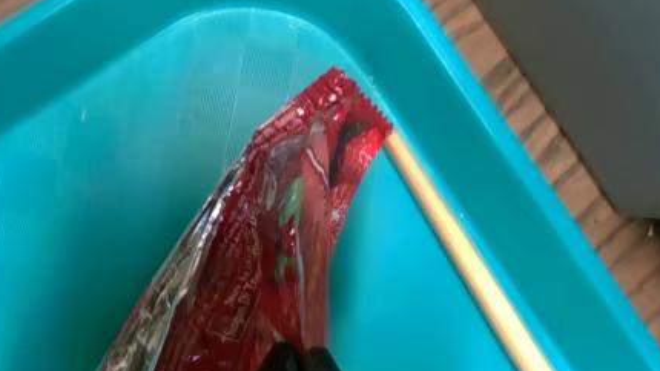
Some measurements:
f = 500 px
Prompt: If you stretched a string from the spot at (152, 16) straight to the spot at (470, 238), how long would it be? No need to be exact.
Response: About 10 centimeters.

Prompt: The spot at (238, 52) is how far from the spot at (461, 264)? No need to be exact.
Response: About 8 centimeters.

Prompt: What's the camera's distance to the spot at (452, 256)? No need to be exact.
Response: About 13 centimeters.

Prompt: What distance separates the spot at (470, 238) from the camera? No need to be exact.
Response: About 13 centimeters.

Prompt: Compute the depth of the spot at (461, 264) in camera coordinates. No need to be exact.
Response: About 13 centimeters.

